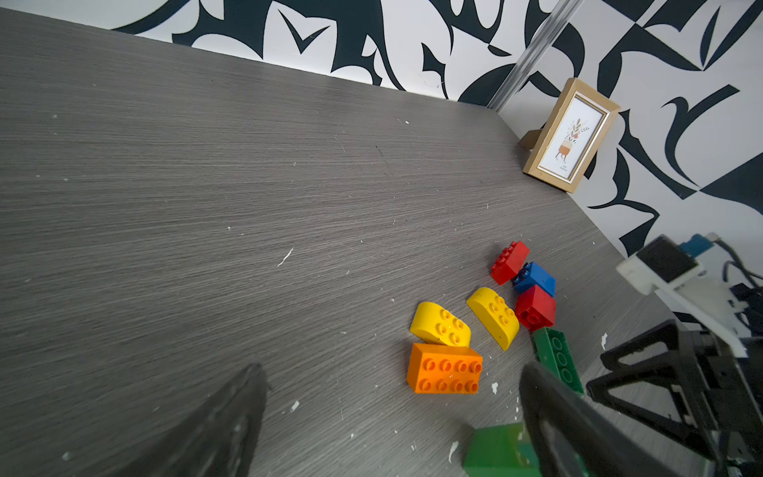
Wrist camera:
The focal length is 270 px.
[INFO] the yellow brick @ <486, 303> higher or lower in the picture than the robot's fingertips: Higher.
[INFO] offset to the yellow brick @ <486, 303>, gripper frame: Right by 111 millimeters, then down by 119 millimeters, then forward by 172 millimeters.
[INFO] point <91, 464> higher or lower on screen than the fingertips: Lower.
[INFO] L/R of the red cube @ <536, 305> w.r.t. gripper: Right.
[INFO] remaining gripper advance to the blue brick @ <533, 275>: 223 millimeters.
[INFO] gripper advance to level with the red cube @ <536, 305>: 183 millimeters.
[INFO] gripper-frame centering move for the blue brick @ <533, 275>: Right by 190 millimeters, then down by 120 millimeters.
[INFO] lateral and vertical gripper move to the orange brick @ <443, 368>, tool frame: Right by 46 millimeters, then down by 109 millimeters.
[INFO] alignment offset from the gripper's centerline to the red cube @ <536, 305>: Right by 176 millimeters, then down by 131 millimeters.
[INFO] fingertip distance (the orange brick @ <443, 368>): 147 millimeters.
